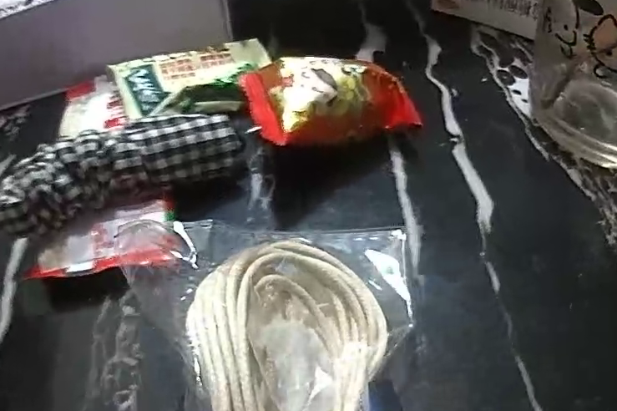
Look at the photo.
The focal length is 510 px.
Suppose you trimmed away the left half of the picture. Would most of the black-and-white checked cloth scrunchie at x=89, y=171 remain? no
To move the view from the red snack packet at x=302, y=99 over to the black-and-white checked cloth scrunchie, should the camera pan right or left? left
Reading the photo row by row from the top, which of the red snack packet at x=302, y=99 or the black-and-white checked cloth scrunchie would you reach first? the red snack packet
If y grows downward from the top of the photo, does the red snack packet at x=302, y=99 have a smaller y than the black-and-white checked cloth scrunchie? yes
